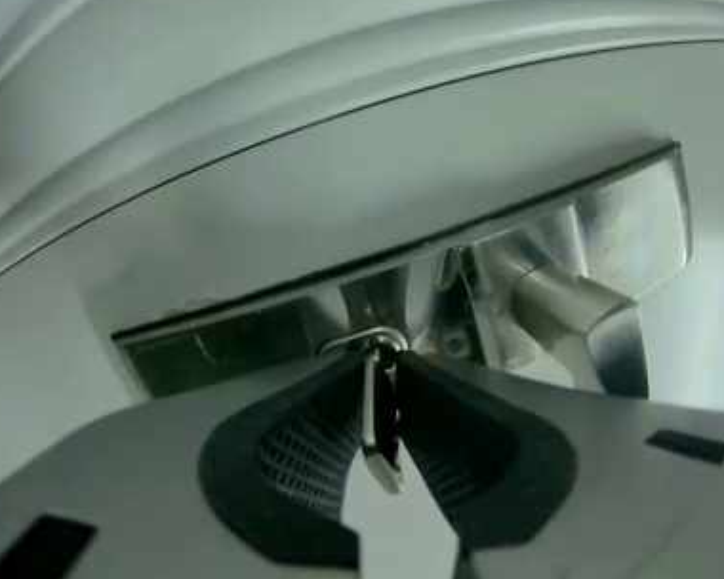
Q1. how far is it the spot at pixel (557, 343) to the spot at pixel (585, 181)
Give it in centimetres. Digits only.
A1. 7.5

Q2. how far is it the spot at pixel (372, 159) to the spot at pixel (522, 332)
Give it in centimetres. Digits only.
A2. 9.3

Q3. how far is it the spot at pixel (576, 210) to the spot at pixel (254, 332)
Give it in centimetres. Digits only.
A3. 13.8

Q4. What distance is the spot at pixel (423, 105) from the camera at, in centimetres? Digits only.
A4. 9.4

